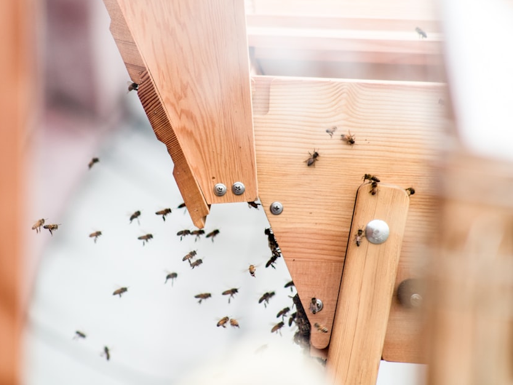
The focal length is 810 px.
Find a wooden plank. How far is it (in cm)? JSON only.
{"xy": [341, 170], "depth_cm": 83.4}
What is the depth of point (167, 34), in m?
0.749
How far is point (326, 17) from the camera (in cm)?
99.8
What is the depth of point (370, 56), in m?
0.943
